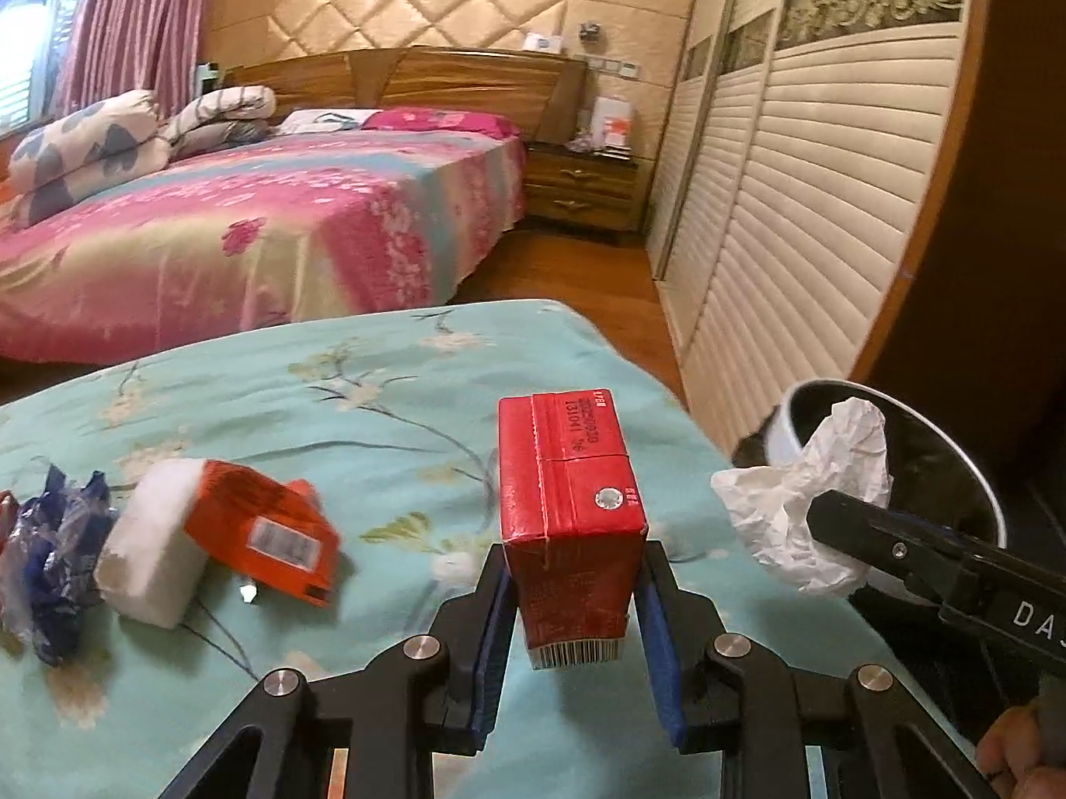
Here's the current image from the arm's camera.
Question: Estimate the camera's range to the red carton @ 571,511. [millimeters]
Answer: Estimated at 99mm.

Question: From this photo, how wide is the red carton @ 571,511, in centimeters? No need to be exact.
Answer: Just about 3cm.

